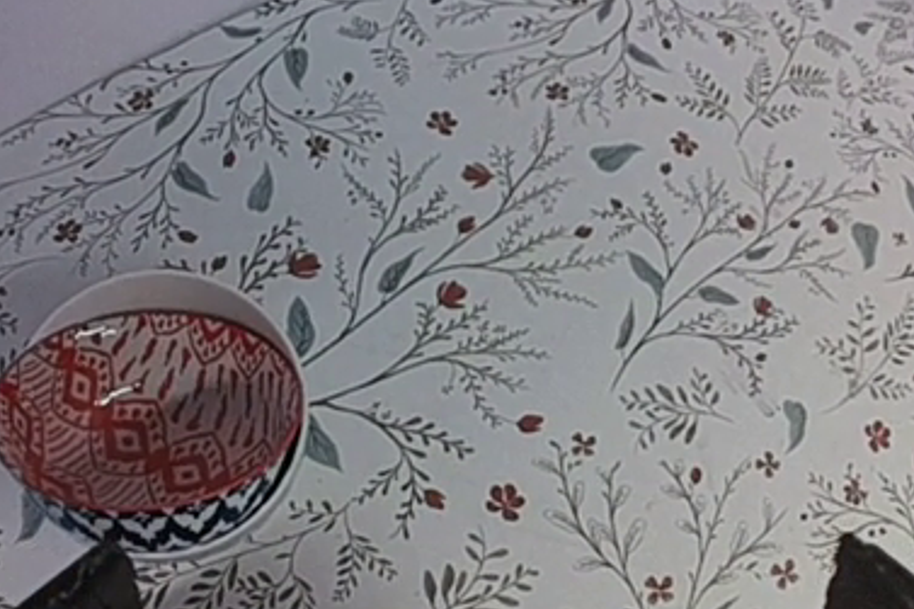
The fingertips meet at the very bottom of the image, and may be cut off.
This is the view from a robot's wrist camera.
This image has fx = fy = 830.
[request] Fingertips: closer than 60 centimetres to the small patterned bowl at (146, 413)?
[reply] Yep.
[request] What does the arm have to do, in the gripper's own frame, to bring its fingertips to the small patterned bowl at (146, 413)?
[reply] Left: 14.3 centimetres; down: 13.9 centimetres; forward: 18.4 centimetres.
